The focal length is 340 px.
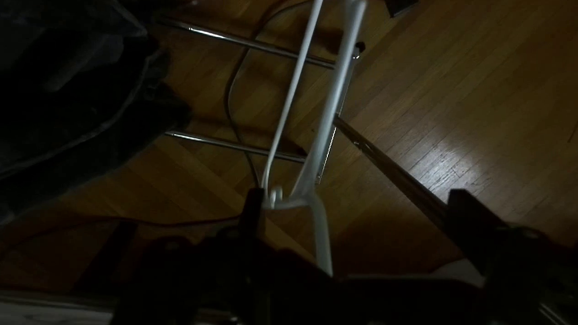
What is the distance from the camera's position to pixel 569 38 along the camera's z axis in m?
0.994

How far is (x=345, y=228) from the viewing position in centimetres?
110.6

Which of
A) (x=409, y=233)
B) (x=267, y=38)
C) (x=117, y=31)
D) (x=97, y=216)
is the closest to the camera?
(x=117, y=31)

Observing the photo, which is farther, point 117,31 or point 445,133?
point 445,133

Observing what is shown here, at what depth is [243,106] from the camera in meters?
0.940

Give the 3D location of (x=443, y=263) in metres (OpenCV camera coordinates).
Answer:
(0.555, 0.362, 1.201)

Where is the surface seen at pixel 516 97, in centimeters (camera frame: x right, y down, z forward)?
(70.6, -20.3, 103.6)

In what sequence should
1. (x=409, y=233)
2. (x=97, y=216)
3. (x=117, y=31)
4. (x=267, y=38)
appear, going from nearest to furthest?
(x=117, y=31) < (x=267, y=38) < (x=97, y=216) < (x=409, y=233)

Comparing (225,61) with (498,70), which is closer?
(225,61)

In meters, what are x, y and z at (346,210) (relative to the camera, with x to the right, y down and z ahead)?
(0.186, 0.156, 1.085)

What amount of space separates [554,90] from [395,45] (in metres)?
0.549

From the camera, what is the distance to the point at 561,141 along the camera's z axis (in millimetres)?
1104

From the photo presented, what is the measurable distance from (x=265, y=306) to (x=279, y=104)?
0.879m

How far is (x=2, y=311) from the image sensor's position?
0.124 m

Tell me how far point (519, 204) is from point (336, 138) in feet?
2.344

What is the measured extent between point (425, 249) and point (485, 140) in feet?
1.372

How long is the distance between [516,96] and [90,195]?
4.278 feet

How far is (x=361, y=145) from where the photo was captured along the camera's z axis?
24.75 inches

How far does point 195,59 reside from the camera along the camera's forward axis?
2.903 ft

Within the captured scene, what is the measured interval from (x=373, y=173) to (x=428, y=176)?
18.7cm

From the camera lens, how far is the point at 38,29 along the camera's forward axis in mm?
571

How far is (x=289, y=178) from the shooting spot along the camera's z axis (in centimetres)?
101.5
